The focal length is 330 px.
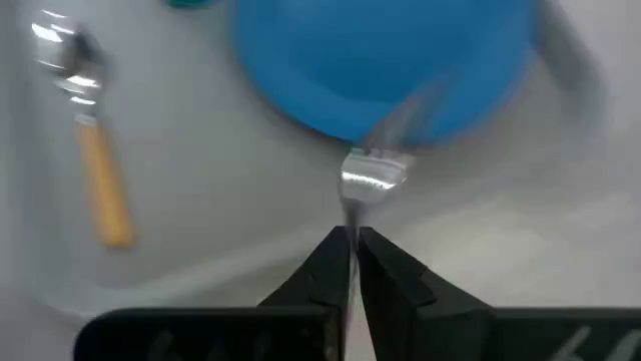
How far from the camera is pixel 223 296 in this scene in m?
0.233

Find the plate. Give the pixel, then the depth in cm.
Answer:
(386, 60), 25.2 cm

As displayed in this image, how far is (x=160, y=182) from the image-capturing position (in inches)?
9.69

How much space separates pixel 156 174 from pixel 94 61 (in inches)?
4.48

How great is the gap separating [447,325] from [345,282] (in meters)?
0.026

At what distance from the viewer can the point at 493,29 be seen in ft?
0.811

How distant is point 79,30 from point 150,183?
146 millimetres

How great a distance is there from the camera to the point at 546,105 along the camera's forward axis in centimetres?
25.2

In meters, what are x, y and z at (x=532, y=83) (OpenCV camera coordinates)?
(0.167, -0.080, 0.256)

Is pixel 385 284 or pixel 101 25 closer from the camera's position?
pixel 385 284

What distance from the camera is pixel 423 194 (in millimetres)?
242

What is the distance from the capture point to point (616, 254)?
0.770 feet

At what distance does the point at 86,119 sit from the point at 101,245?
0.327ft

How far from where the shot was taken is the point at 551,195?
242mm

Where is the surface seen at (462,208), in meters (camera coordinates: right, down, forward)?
(0.103, 0.018, 0.241)

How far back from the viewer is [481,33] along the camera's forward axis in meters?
0.250

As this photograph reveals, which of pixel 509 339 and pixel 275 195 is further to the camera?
pixel 275 195
